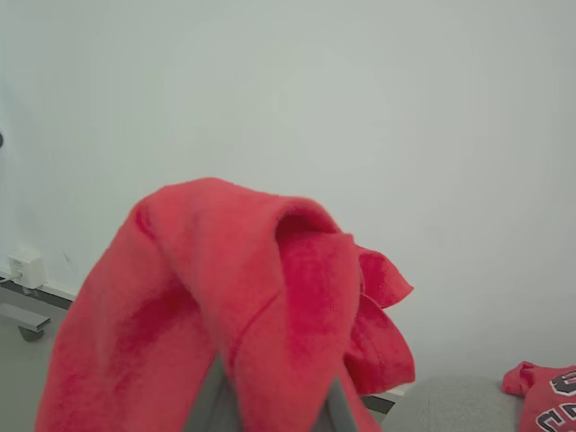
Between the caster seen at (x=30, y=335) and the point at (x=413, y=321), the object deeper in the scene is the caster seen at (x=30, y=335).
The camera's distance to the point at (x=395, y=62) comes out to 0.570 m.
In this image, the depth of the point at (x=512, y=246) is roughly 0.580 m.
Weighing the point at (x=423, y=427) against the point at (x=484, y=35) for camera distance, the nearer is the point at (x=423, y=427).
